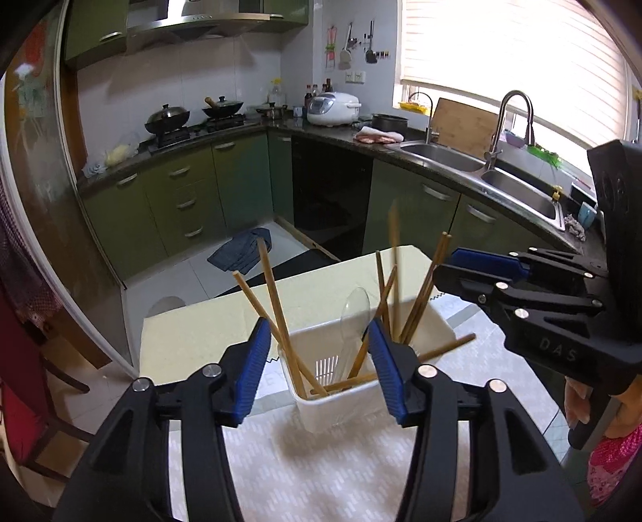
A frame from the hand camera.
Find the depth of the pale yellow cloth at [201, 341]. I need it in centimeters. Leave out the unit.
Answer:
35.4
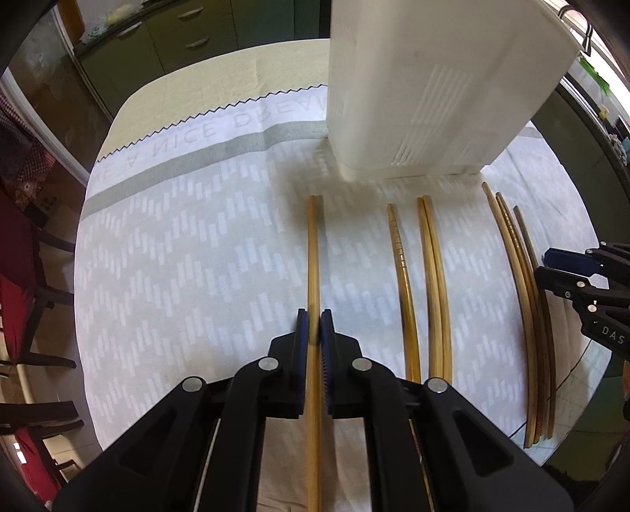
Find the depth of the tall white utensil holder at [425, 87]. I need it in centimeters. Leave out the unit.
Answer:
8.0
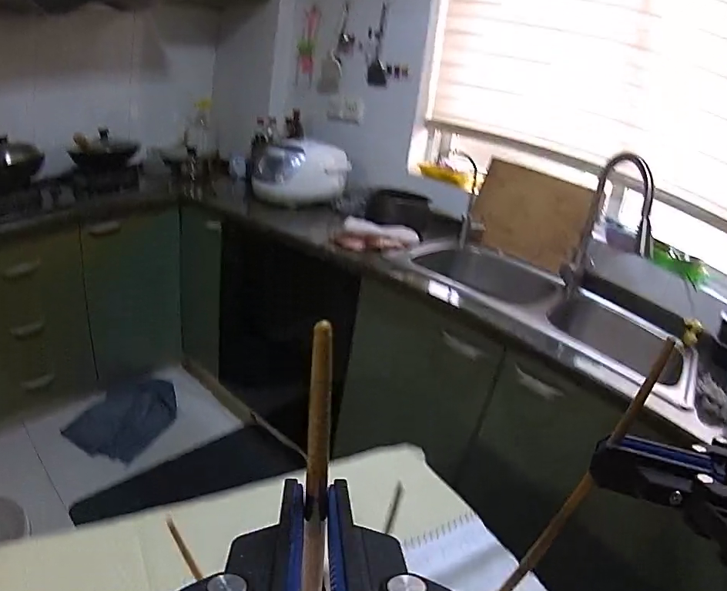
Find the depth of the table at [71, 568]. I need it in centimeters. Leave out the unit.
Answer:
37.6
